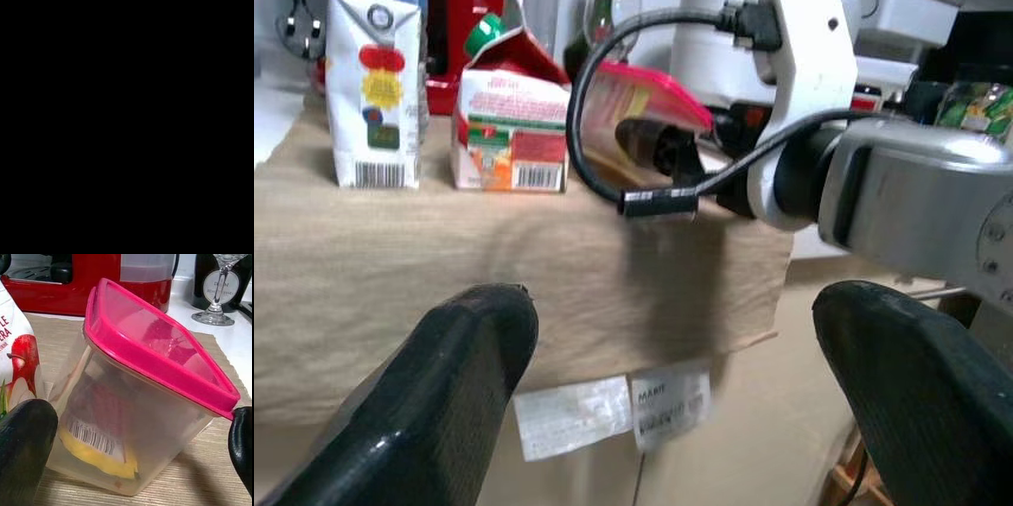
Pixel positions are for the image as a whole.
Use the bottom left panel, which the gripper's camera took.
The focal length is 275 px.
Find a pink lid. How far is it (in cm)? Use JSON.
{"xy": [158, 361], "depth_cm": 8.3}
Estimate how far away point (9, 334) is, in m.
0.140
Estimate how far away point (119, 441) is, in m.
0.106
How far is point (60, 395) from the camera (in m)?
0.106
